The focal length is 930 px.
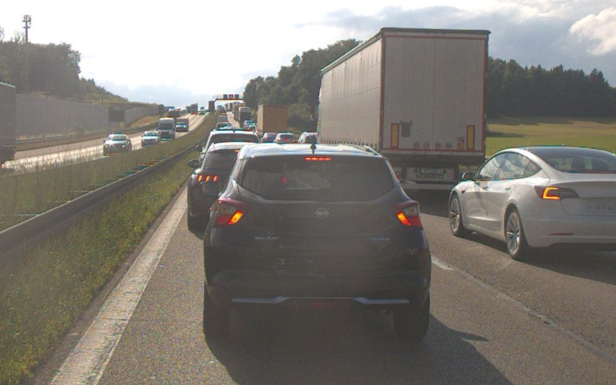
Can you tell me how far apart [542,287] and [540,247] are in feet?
6.60

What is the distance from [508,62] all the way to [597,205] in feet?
36.0

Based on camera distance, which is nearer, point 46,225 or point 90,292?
point 90,292

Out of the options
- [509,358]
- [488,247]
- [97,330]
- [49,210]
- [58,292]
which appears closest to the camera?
[509,358]

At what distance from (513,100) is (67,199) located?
548 inches

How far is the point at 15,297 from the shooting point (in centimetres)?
675

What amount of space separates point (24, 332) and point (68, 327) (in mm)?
793

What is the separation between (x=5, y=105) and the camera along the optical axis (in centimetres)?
4392

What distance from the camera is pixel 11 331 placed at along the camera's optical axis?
19.3ft

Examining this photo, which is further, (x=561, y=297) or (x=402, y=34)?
(x=402, y=34)

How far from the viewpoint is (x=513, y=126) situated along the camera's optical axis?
22.3 metres

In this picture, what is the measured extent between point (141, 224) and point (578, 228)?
687 cm

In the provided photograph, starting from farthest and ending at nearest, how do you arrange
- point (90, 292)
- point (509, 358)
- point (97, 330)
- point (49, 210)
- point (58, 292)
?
1. point (49, 210)
2. point (90, 292)
3. point (58, 292)
4. point (97, 330)
5. point (509, 358)

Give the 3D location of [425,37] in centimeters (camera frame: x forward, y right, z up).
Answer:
(2223, 279, 353)

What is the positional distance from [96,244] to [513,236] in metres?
5.65

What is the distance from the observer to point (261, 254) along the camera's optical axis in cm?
676

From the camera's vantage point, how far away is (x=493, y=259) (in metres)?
12.3

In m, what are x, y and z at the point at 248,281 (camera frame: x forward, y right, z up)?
(6.77, -0.44, -0.61)

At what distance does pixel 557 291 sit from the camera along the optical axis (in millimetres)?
9939

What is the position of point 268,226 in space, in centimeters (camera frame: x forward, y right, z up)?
(679, -29, -24)

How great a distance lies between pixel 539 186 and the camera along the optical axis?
39.9ft

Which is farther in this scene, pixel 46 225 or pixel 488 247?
pixel 488 247

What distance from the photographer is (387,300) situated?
22.0 ft
